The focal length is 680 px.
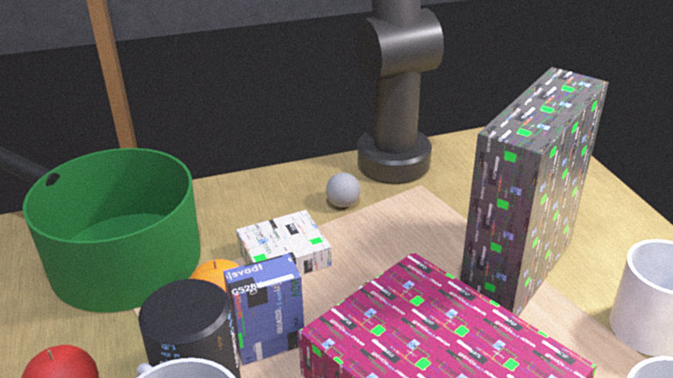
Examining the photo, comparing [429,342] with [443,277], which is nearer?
[429,342]

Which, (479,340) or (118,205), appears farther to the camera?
(118,205)

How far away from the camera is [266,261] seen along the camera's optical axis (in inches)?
24.83

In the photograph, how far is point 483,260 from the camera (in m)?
0.66

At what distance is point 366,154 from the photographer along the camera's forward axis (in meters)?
0.89

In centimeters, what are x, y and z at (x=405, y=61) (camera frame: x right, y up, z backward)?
(8.1, 15.0, -80.0)

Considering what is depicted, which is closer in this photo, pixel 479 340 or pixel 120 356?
pixel 479 340

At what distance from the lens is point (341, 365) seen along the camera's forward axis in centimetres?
57.2

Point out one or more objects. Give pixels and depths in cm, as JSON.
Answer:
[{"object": "pot", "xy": [104, 212], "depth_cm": 82.2}, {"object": "can", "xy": [189, 324], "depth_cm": 54.4}, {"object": "ball", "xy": [343, 190], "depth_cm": 82.3}, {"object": "mug", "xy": [655, 308], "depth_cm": 61.8}]

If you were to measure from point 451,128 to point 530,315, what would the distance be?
6.804 ft

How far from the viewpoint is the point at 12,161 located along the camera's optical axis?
758mm

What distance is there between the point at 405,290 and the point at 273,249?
16.9cm

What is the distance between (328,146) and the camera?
2.62 metres

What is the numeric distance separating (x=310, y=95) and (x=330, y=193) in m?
2.18

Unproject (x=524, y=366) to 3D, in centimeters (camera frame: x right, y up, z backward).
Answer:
(15.7, -14.8, -56.8)

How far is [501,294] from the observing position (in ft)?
2.17

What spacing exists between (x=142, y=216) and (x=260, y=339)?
276 mm

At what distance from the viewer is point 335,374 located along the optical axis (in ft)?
1.92
